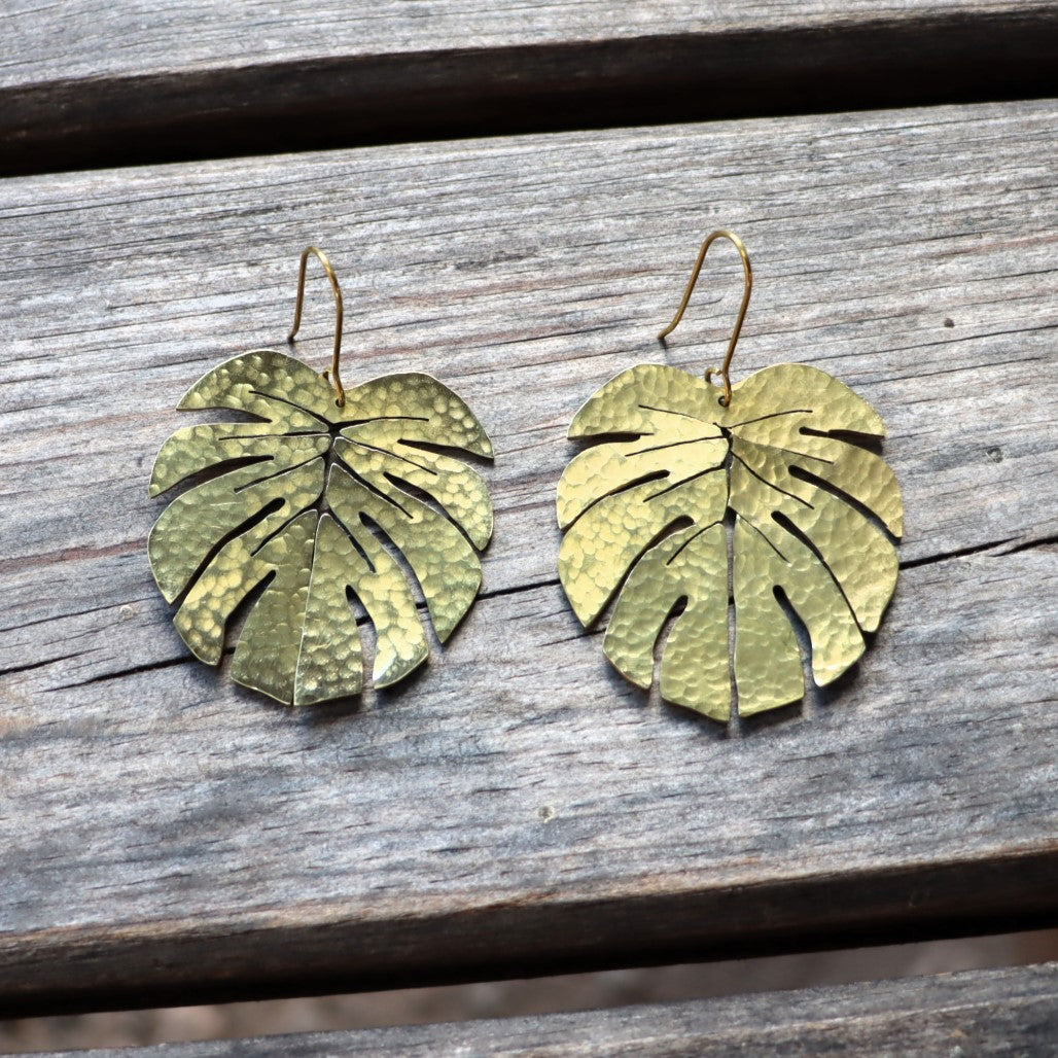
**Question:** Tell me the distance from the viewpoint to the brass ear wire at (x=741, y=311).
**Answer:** 18.2 centimetres.

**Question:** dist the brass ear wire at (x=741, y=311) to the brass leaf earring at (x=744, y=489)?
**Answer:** 2.0 centimetres.

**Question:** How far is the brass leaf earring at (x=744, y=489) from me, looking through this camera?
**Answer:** 18.2 centimetres.

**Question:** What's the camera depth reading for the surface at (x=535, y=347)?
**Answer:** 18.9 centimetres.

